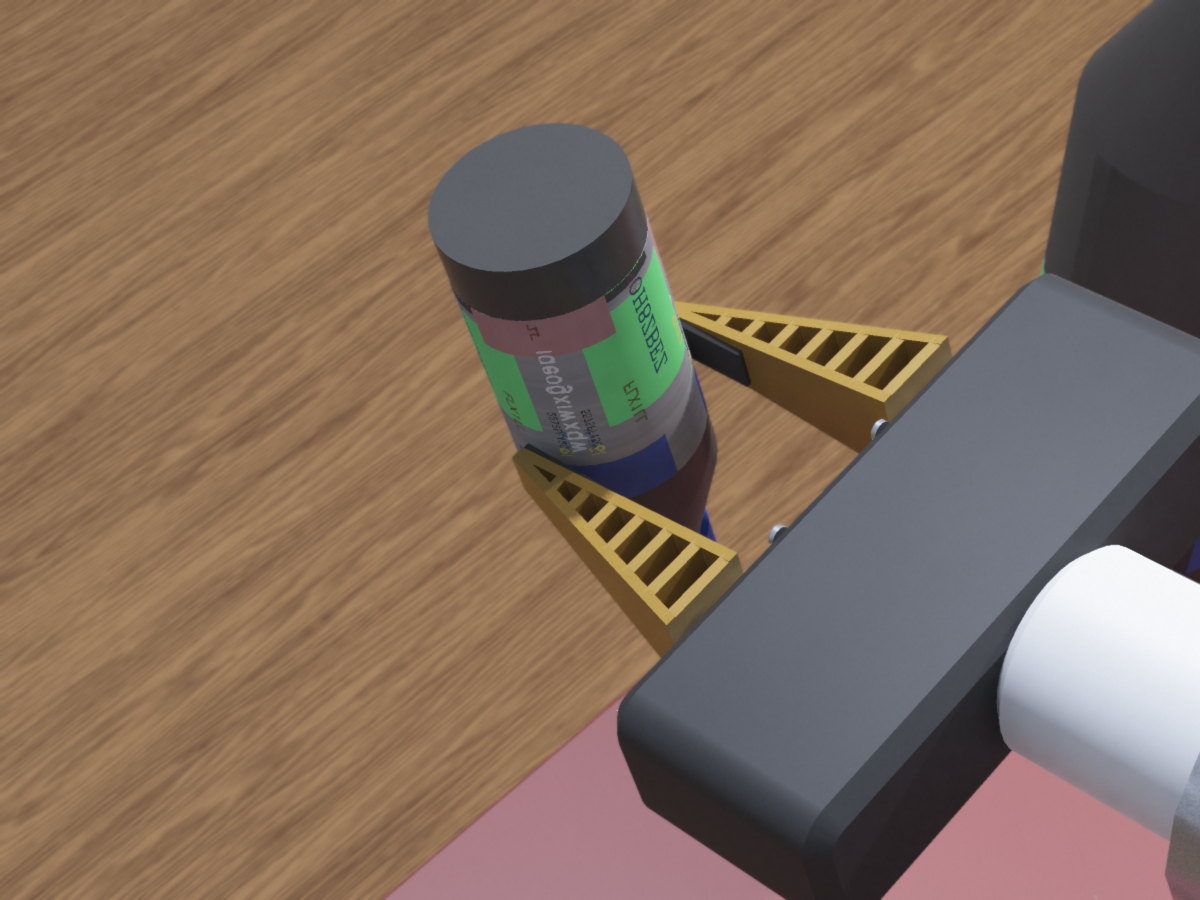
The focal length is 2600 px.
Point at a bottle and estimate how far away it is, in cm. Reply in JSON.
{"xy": [577, 314], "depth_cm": 55.3}
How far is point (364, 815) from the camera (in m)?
1.79
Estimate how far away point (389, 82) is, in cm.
225.0
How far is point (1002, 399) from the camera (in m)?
0.55
